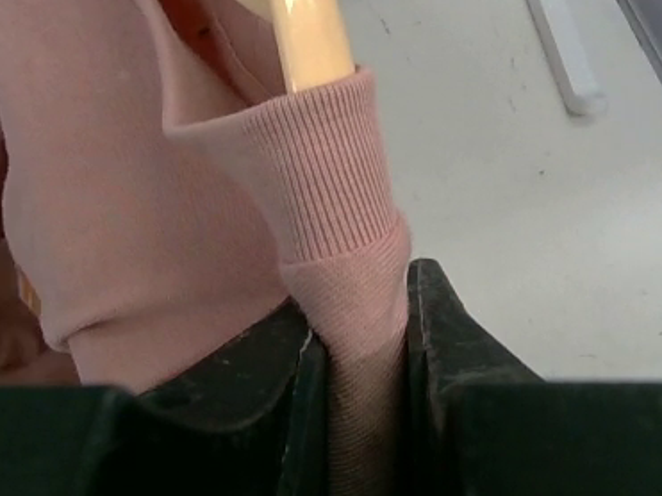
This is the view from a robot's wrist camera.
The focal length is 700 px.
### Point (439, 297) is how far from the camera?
11.6 centimetres

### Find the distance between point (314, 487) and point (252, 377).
1.7 centimetres

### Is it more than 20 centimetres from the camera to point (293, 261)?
No

